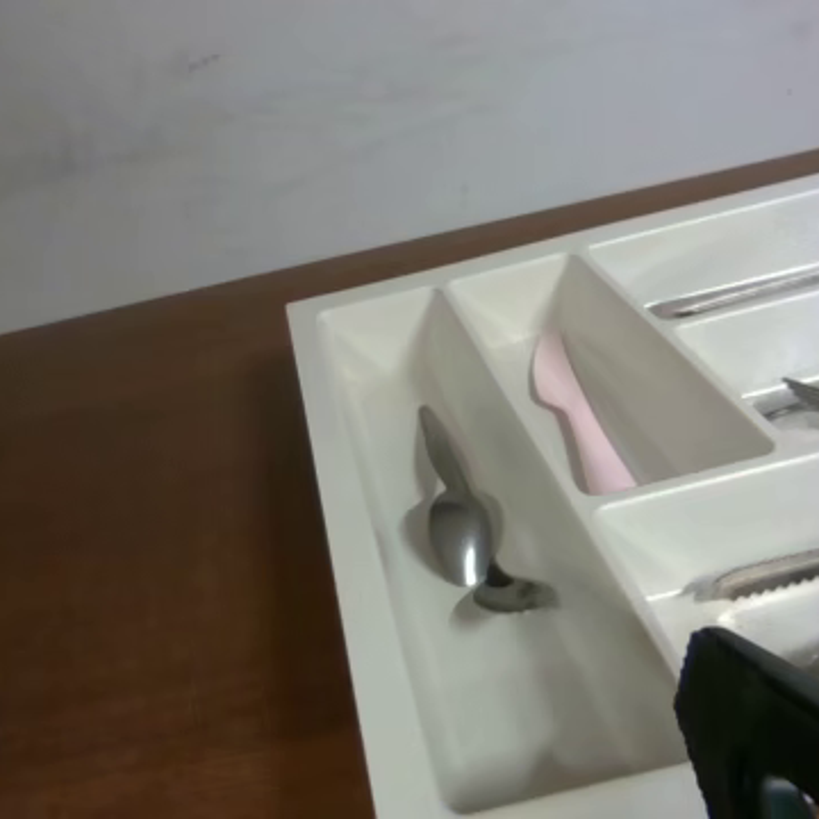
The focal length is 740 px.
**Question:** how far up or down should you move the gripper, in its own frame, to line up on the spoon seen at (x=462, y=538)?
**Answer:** 4.5 in down

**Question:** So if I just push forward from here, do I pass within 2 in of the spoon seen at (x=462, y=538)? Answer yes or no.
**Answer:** No

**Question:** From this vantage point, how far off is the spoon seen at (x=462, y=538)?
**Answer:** ~12.3 in

